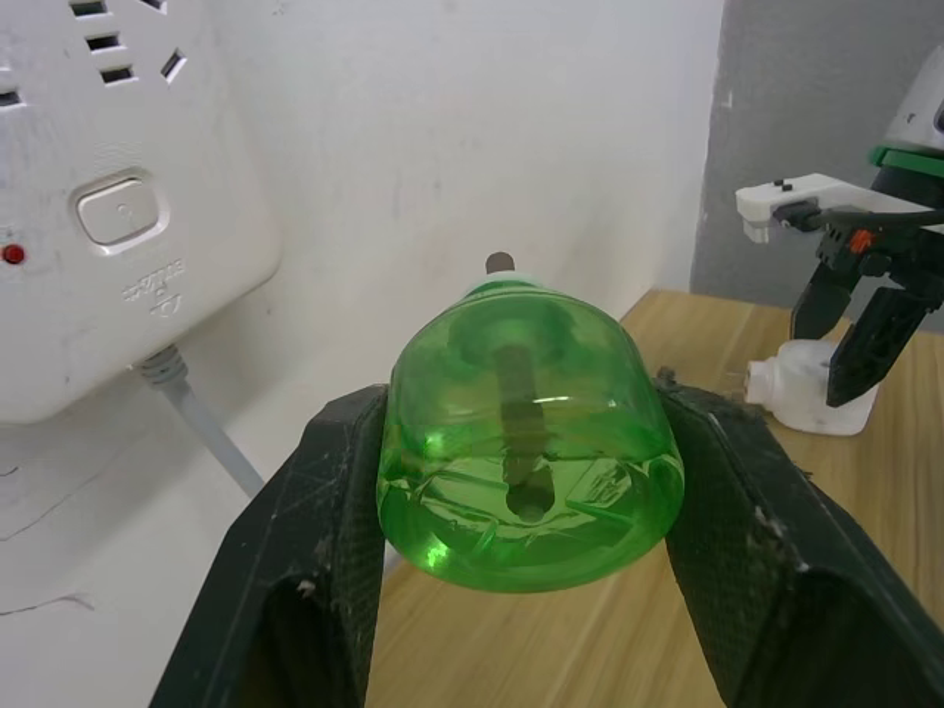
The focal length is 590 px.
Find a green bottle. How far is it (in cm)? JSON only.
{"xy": [533, 478], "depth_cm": 7.4}
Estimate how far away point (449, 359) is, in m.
0.084
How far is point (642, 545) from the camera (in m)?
0.079
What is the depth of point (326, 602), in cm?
6.0
